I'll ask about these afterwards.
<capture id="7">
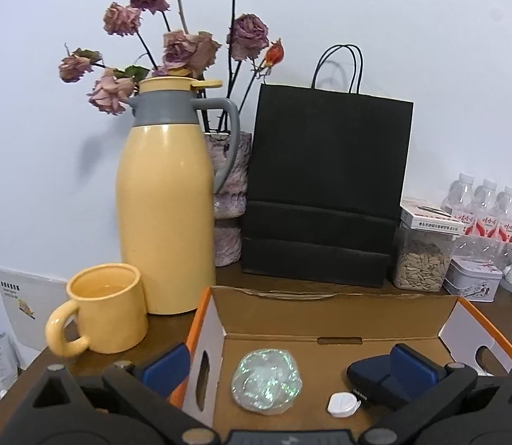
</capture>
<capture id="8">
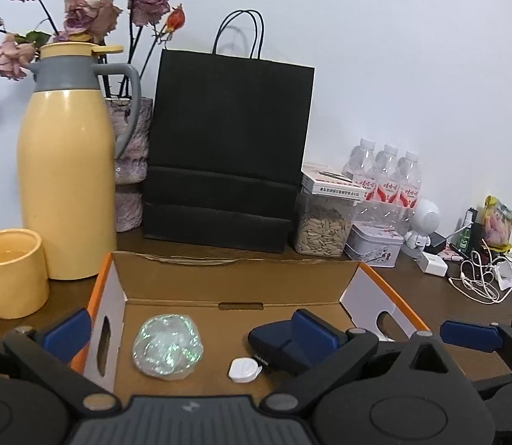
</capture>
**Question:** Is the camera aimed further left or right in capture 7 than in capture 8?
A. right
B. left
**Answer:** B. left

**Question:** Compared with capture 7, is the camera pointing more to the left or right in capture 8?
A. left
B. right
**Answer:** B. right

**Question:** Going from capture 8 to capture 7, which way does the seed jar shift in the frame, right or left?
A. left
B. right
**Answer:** B. right

